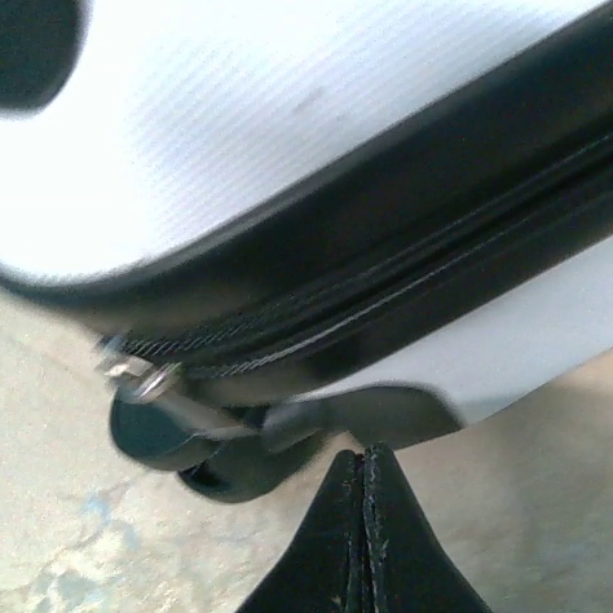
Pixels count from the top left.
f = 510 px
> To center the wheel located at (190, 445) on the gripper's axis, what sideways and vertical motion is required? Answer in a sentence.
The alignment correction needed for the wheel located at (190, 445) in the gripper's frame is 0.048 metres to the left and 0.028 metres down.
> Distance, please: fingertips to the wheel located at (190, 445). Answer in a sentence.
Distance from the claw tips to the wheel located at (190, 445) is estimated at 0.066 metres.
